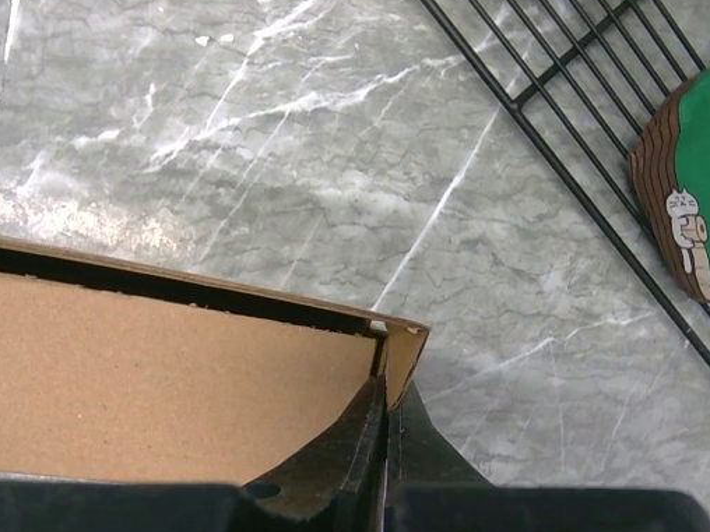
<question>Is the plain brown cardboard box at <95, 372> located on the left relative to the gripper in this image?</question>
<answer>yes</answer>
